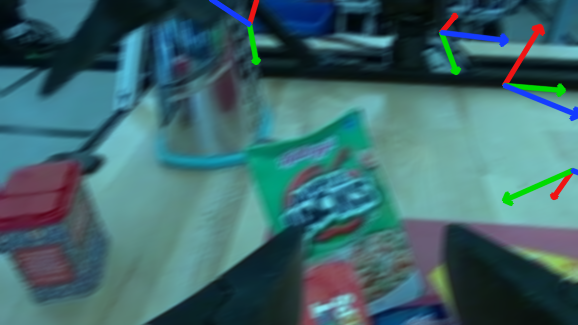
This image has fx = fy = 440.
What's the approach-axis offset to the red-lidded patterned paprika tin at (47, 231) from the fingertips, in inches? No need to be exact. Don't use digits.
Six inches
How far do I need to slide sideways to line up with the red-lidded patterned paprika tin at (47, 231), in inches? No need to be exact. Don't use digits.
Eight inches to the left
